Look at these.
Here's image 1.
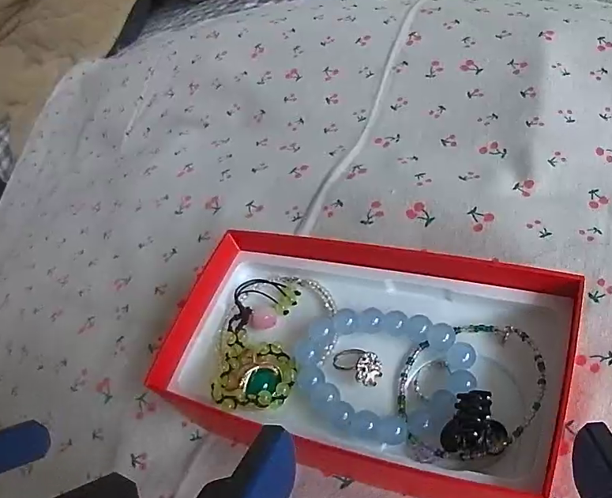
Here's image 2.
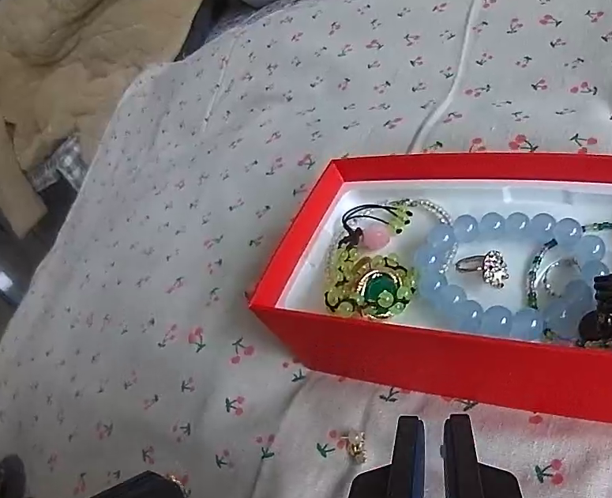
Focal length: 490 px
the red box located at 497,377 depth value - 15.7 centimetres.
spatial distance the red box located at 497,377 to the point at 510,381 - 0.5 centimetres.
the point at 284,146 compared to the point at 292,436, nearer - The point at 292,436.
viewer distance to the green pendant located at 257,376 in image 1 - 19.8 centimetres.
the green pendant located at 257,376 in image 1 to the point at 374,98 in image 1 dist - 25.2 centimetres.
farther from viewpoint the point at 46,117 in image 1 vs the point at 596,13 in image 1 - The point at 46,117 in image 1.
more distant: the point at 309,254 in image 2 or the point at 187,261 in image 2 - The point at 187,261 in image 2.
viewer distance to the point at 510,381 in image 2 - 15.5 centimetres.
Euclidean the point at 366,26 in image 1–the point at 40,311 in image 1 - 37.0 centimetres.
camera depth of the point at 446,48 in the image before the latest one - 36.0 centimetres.
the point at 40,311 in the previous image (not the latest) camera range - 36.5 centimetres.
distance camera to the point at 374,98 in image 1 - 37.1 centimetres.
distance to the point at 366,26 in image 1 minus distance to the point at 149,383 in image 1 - 19.6 centimetres.
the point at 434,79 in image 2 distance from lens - 35.9 centimetres.
